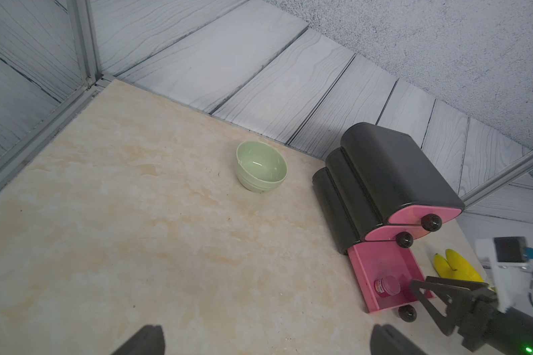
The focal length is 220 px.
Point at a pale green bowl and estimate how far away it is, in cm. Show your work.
Pixel: (260, 170)
Opposite edges: (261, 142), (261, 192)
Span in the image = 192 - 142 = 50 px
True span ≈ 10.8 cm
Distance = focal length * true span / span in the image = 220 * 10.8 / 50 = 47.5 cm
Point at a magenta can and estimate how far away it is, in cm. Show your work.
Pixel: (385, 285)
Opposite edges: (375, 291), (398, 282)
Span in the image = sqrt((398 - 375)^2 + (291 - 282)^2) = 25 px
True span ≈ 4.9 cm
Distance = focal length * true span / span in the image = 220 * 4.9 / 25 = 43.1 cm
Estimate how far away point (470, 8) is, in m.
0.418
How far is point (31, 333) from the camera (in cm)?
24.2
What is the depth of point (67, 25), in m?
0.418
